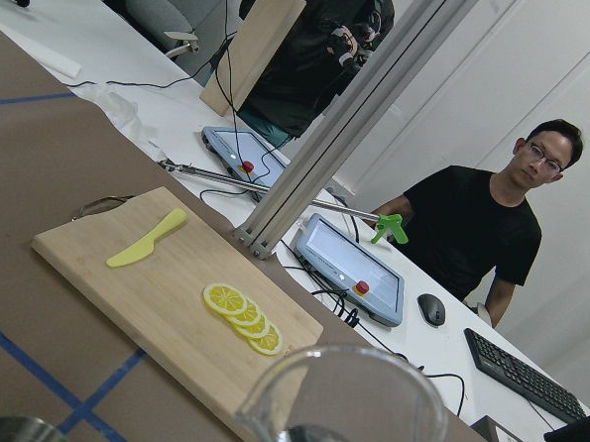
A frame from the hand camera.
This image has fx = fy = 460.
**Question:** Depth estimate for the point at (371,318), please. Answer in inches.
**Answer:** 40.2 in.

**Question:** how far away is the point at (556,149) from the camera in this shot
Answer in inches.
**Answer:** 61.4 in.

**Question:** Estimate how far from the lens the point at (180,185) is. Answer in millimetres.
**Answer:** 768 mm.

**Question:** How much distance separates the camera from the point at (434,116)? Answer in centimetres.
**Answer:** 242.3 cm.

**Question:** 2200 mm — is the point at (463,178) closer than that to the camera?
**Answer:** Yep.

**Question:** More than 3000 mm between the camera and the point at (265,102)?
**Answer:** Nope.

